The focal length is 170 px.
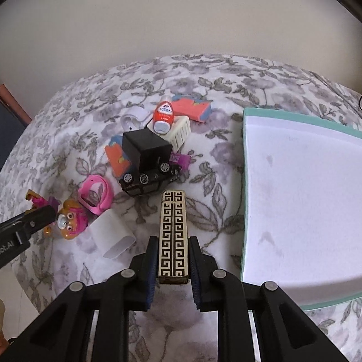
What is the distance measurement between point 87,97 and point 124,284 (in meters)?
0.52

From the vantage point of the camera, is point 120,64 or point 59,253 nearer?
point 59,253

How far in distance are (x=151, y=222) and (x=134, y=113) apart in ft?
0.48

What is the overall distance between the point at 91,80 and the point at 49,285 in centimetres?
63.7

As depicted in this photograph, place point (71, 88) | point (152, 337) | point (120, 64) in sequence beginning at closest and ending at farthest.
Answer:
point (152, 337) → point (120, 64) → point (71, 88)

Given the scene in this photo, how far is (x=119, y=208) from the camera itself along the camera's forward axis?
0.21 m

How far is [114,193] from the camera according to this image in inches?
8.65

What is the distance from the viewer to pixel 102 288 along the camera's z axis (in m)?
0.06

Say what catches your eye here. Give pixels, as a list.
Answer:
- teal tray [244, 194]

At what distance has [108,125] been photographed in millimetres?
302

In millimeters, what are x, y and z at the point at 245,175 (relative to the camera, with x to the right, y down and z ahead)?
(65, -7, 164)

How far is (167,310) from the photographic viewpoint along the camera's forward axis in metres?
0.14

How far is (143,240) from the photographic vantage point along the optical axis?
18.1cm

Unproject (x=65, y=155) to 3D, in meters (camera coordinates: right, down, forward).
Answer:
(-0.236, -0.058, 0.294)

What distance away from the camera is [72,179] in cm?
25.5

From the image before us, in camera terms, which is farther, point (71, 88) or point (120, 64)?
point (71, 88)

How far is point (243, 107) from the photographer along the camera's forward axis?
0.24 meters

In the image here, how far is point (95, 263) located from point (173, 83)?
35.7 centimetres
